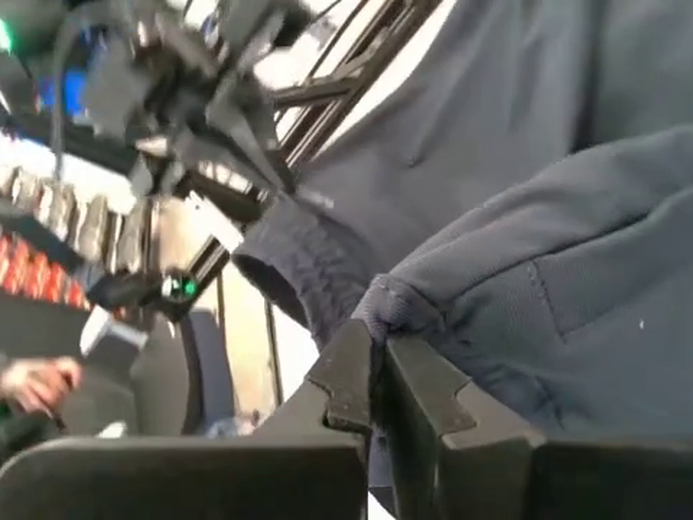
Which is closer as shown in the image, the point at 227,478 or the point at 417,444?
the point at 227,478

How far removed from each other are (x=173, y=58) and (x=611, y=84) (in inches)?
10.48

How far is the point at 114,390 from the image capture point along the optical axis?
1547 millimetres

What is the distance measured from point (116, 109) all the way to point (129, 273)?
51.6cm

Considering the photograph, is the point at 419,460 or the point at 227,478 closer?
the point at 227,478

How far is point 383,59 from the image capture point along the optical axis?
0.491m

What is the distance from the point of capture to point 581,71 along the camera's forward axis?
0.919ft

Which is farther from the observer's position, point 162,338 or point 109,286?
point 162,338

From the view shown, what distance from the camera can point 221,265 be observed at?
729 mm

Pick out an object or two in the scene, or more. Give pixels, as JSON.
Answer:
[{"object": "black garment", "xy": [383, 306]}]

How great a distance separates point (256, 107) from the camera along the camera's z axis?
1.064ft

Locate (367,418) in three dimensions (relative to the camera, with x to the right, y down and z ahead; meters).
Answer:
(0.003, 0.021, 0.064)

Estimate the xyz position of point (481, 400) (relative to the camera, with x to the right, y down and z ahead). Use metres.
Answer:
(0.019, 0.020, 0.068)

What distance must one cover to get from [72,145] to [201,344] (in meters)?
1.019

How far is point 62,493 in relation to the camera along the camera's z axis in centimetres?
3.5

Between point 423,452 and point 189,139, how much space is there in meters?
0.299

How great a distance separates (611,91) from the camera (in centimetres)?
27.7

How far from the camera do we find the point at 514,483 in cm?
4.3
